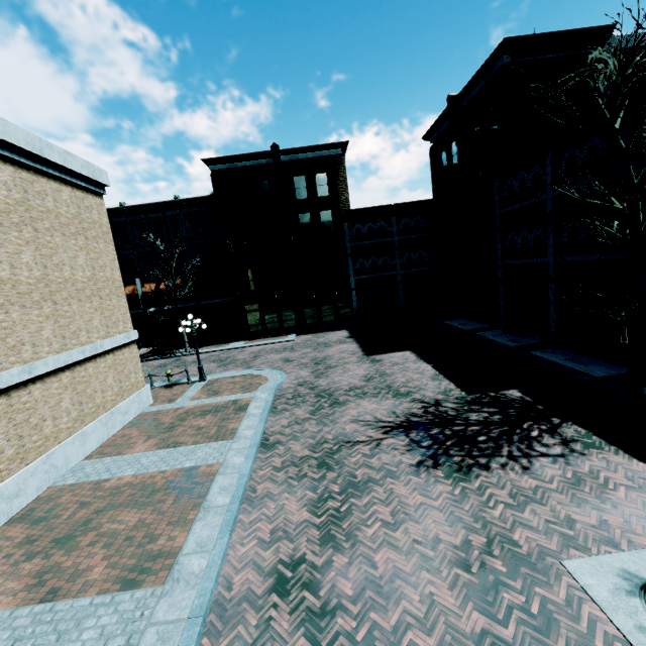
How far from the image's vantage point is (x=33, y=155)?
406 inches

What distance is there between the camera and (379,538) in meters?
6.13

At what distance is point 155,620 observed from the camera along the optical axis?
500 cm

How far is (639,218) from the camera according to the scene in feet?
27.6

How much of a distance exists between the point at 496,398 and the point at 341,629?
895 cm

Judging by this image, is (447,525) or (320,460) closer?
(447,525)

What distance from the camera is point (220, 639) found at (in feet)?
15.6

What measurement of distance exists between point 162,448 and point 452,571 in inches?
359

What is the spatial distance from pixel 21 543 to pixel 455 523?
9302mm

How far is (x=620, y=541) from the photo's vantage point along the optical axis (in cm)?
543

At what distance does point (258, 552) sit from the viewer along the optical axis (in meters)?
6.17

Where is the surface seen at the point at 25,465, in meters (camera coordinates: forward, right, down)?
(8.74, -8.05, 3.87)

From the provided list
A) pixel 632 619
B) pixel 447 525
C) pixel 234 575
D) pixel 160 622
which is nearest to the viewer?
pixel 632 619

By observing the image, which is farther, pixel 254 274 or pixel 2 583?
pixel 254 274

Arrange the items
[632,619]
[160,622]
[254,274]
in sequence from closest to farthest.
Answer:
[632,619]
[160,622]
[254,274]

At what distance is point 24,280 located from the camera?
31.1 feet

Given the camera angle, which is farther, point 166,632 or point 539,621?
point 166,632

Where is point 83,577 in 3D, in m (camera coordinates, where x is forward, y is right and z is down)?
(6.00, -4.45, 4.73)

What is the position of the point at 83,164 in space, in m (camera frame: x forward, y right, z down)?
(12.41, -9.21, -6.11)

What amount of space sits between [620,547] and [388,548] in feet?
12.4

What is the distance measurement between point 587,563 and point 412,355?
12.7 metres

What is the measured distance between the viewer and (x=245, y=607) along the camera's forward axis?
17.0 feet

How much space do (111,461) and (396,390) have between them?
33.5 ft
